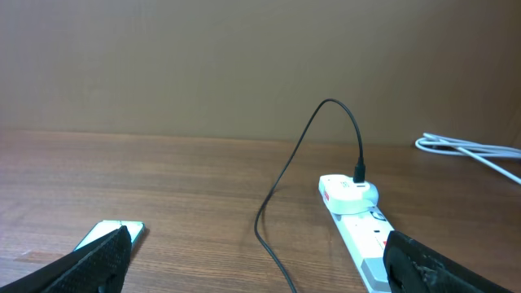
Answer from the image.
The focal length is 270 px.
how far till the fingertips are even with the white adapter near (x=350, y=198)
218 millimetres
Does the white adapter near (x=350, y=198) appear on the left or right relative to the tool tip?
right
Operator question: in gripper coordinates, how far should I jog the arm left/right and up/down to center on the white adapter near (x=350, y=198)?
121 millimetres right, 137 millimetres down
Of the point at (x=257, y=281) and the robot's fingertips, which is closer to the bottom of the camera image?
the point at (x=257, y=281)
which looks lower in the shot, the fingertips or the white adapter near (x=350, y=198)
the fingertips
